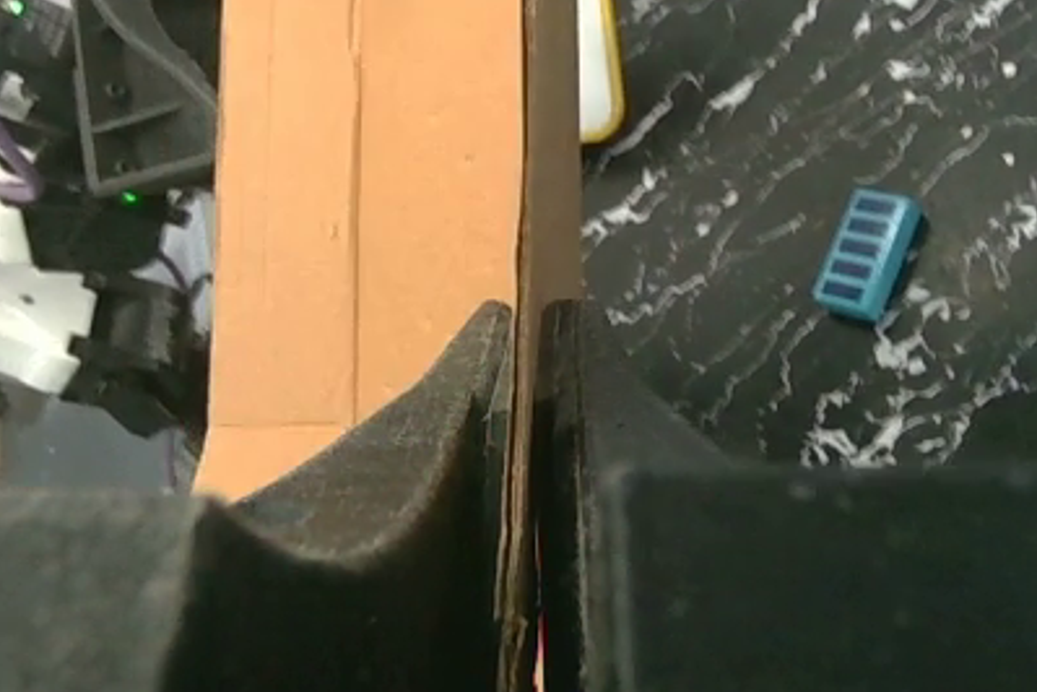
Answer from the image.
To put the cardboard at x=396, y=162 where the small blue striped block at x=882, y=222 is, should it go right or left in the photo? Right.
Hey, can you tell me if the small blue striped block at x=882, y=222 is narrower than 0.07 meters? Yes.
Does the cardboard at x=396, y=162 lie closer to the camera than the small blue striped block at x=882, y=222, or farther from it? Closer.
